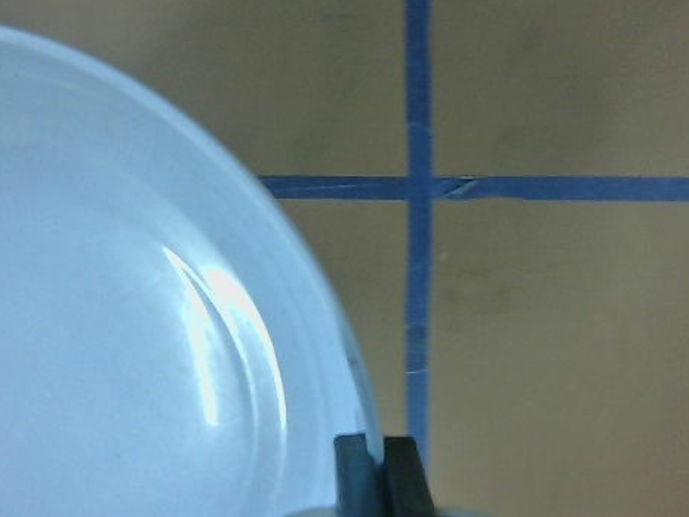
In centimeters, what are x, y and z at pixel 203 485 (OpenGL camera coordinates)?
(-4.0, -6.4, -19.6)

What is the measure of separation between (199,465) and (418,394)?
0.448 feet

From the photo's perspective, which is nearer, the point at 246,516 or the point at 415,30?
the point at 246,516

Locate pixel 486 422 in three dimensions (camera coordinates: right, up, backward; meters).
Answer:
(0.063, -0.073, -0.310)

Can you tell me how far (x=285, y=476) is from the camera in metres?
0.191

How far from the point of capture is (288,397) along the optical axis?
0.187 meters

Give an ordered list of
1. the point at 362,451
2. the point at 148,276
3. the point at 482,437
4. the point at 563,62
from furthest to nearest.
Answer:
the point at 482,437 > the point at 563,62 > the point at 148,276 > the point at 362,451

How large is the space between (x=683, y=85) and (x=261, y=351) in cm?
19.2

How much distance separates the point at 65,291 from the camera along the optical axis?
0.184m

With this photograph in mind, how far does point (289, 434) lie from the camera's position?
0.621ft

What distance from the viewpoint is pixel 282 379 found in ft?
0.609

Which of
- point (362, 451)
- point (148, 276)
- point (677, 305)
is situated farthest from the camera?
point (677, 305)

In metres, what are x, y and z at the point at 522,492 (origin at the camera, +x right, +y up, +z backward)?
(0.080, -0.106, -0.319)

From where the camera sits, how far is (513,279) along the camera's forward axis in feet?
0.952

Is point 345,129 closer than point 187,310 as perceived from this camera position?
No

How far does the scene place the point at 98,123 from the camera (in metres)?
0.171

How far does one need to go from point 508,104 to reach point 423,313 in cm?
9.4

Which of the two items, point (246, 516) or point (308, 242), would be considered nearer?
point (246, 516)

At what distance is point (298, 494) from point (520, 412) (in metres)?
0.148

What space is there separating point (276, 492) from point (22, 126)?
4.65 inches

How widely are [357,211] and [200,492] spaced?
0.440 feet

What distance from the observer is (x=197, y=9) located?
10.64 inches

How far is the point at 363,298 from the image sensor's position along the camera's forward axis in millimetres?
299
